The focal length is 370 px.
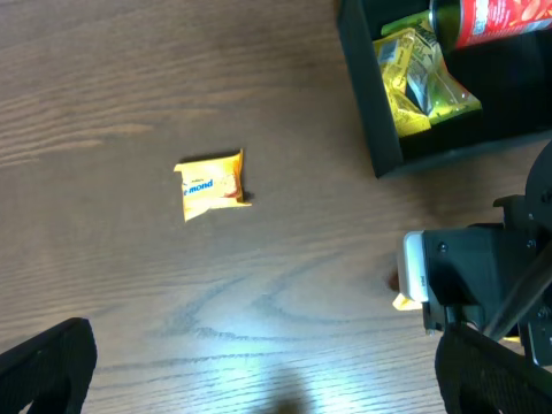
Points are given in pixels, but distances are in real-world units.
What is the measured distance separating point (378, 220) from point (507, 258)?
17.8 cm

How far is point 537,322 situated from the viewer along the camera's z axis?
222 millimetres

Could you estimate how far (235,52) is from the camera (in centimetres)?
41.3

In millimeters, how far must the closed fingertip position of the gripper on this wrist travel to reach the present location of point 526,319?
198

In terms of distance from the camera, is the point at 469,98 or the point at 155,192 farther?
the point at 155,192

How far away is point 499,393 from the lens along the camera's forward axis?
72mm

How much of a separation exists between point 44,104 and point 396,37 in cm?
39.3

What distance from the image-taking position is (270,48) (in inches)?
16.21

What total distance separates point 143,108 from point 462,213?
0.362 m

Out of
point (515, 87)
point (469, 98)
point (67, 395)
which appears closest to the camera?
point (67, 395)

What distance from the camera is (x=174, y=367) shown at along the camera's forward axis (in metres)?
0.394

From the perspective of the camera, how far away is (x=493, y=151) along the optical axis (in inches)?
15.48

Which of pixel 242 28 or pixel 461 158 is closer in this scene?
pixel 461 158

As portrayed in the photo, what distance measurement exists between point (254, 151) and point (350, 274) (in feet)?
0.541

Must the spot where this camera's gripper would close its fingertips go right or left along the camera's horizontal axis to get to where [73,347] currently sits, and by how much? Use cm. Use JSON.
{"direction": "left", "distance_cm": 4.3}

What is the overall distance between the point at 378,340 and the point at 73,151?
393 mm

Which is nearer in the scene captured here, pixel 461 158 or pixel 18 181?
pixel 461 158

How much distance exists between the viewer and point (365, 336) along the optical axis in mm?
388

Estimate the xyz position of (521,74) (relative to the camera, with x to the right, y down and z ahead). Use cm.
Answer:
(25.6, -13.9, 39.6)

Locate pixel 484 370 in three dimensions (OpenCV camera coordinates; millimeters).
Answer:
(42, 33, 76)

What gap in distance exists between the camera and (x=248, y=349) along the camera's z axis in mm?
392

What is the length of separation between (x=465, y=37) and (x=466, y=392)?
1.183 feet

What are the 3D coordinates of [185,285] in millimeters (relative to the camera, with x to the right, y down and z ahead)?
(-98, 85, 399)

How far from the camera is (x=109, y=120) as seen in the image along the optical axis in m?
0.415

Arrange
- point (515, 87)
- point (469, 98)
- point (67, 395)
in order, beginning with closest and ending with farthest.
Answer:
point (67, 395) < point (469, 98) < point (515, 87)

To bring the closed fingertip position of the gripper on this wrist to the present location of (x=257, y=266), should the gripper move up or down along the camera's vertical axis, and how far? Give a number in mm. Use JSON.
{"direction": "down", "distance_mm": 29}

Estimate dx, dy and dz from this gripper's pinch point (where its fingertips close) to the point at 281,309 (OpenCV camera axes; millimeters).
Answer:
(9, 74, 298)
